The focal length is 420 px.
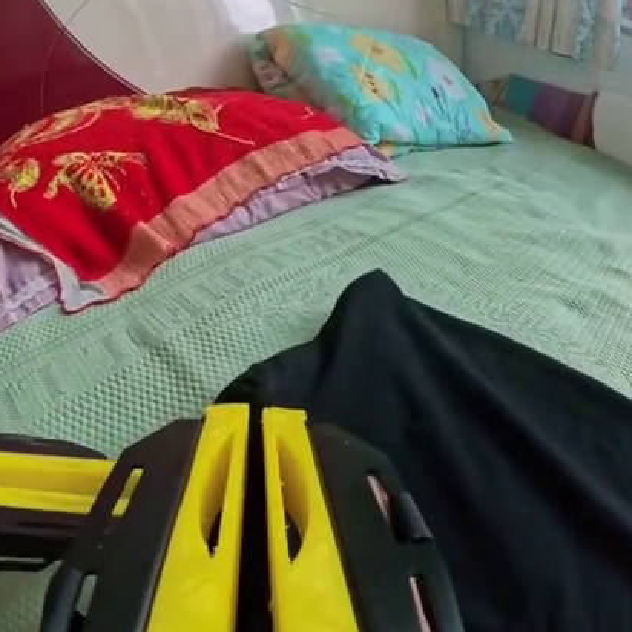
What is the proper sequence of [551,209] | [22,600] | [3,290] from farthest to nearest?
[551,209]
[3,290]
[22,600]

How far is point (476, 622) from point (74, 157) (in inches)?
20.96

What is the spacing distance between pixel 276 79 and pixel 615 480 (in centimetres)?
78.6

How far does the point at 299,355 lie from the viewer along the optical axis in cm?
28.4

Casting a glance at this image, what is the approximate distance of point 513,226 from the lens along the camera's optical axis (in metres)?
0.557

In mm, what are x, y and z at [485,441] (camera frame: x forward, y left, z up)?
(246, -106, -72)

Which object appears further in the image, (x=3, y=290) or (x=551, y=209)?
(x=551, y=209)

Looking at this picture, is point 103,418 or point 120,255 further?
point 120,255

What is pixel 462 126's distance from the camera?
82.9 cm

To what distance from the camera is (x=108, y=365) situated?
0.304 meters

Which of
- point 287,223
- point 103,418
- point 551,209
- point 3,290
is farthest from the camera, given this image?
point 551,209

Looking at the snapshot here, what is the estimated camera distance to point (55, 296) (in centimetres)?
36.6

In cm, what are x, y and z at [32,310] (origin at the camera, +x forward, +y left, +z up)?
(34.7, 26.1, 1.7)

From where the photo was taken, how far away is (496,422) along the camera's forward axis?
0.258 meters

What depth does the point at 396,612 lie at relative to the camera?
0.058m

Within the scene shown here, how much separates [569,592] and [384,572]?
7.54 inches

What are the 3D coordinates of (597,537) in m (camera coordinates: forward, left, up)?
(0.199, -0.171, -0.118)

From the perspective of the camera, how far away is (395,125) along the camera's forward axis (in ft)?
2.267

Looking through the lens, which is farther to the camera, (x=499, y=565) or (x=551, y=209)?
(x=551, y=209)

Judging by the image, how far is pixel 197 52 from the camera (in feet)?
2.252

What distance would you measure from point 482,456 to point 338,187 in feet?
1.441

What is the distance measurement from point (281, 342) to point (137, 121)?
1.142 ft

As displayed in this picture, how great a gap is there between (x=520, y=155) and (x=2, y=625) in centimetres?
107.9
